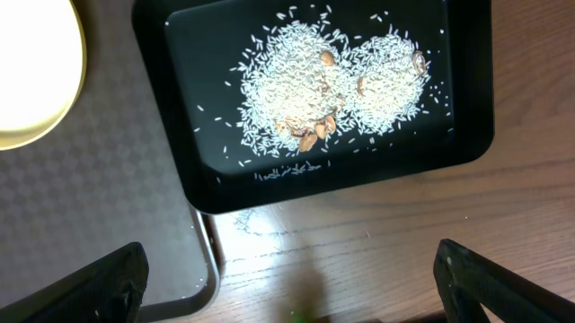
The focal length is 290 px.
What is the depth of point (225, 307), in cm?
33.0
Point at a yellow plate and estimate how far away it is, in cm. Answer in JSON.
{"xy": [42, 53], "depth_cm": 25.2}
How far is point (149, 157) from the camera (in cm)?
28.1
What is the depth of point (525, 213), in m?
0.31
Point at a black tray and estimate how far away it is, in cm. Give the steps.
Pixel: (192, 32)
Opposite edges: (158, 106), (492, 106)
Size in pixels = 492 - 158 = 334 px
Physical size ≈ 28.6 cm
Distance = focal length × physical size / size in pixels = 290 × 28.6 / 334 = 24.8 cm
